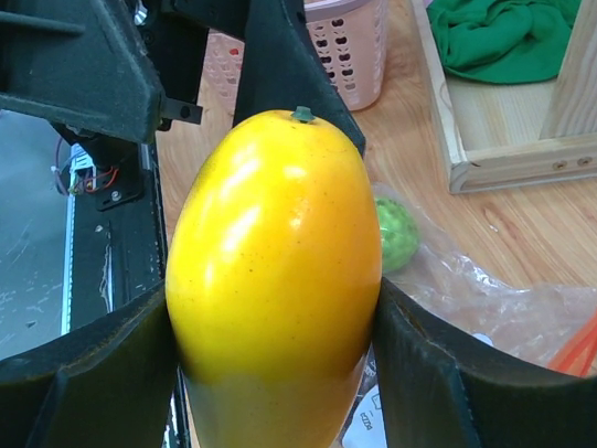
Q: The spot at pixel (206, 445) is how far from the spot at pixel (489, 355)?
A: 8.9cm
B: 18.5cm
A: A
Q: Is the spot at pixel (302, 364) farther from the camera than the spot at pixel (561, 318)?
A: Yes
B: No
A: B
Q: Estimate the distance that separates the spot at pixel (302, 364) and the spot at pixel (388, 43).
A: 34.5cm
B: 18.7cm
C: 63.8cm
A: C
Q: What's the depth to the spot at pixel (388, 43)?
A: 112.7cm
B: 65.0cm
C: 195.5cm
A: B
